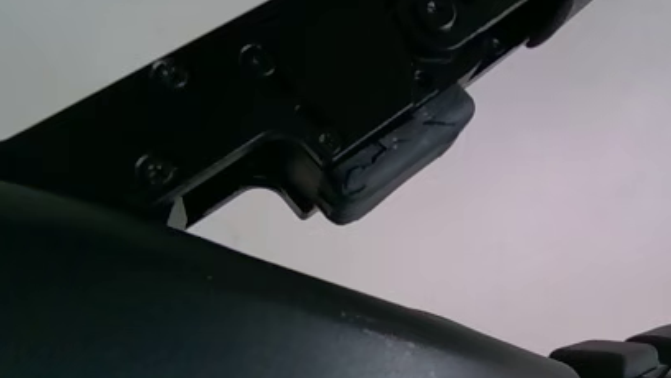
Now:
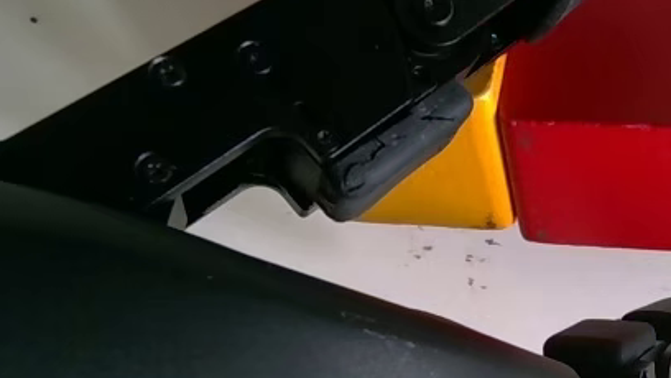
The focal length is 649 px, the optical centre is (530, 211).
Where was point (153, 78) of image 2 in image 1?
on the gripper
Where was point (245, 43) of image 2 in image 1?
on the gripper
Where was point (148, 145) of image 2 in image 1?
on the gripper
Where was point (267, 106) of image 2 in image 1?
on the gripper
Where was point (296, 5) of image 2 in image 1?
on the gripper
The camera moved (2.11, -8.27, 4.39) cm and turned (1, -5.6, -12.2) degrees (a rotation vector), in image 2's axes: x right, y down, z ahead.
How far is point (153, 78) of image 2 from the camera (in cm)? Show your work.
In image 1: it moves with the camera, so can't triangulate
Depth ≈ 7.4 cm
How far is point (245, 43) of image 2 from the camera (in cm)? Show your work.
In image 1: it moves with the camera, so can't triangulate
Depth ≈ 7.9 cm
